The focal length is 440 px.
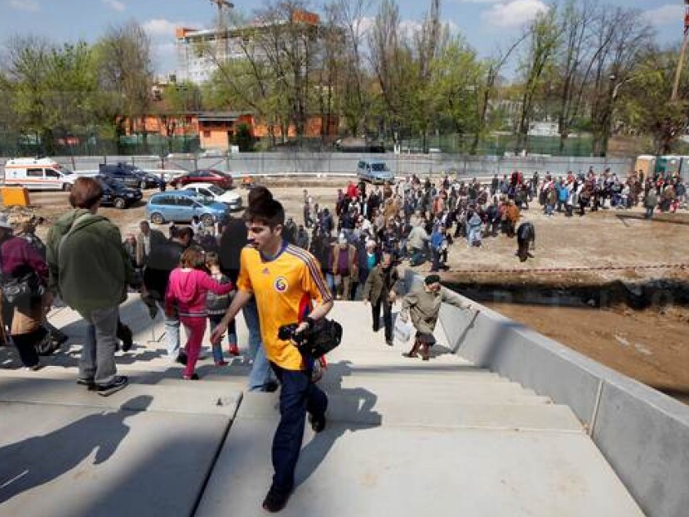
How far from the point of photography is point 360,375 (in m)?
4.68

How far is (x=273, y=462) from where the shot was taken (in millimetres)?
2477

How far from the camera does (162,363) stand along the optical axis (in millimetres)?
5063

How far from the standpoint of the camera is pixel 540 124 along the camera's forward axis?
5053cm

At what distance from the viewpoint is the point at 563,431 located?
10.9 feet

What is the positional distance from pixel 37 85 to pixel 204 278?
156ft

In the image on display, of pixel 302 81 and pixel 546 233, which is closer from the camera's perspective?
pixel 546 233

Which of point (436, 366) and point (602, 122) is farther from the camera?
point (602, 122)

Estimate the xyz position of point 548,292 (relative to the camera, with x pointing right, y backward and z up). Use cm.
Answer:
(581, -1261, -96)

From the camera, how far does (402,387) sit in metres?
4.09

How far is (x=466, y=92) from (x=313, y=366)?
43896mm

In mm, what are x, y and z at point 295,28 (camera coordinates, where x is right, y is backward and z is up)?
(-4455, -39232, 21114)

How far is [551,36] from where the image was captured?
39.1 metres

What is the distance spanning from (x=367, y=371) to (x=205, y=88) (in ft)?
196

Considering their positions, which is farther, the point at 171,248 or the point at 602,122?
the point at 602,122

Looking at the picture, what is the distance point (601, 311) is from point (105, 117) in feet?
150

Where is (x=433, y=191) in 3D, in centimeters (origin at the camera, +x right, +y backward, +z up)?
(425, -2079, 322)

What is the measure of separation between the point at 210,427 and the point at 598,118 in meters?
48.7

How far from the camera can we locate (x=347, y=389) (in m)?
3.87

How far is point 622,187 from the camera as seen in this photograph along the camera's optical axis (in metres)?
23.6

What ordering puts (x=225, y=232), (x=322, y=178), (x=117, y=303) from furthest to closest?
(x=322, y=178) → (x=225, y=232) → (x=117, y=303)

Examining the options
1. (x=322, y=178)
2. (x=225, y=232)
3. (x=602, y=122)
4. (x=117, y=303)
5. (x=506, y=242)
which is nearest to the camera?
(x=117, y=303)

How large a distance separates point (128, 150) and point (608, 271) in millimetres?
37033
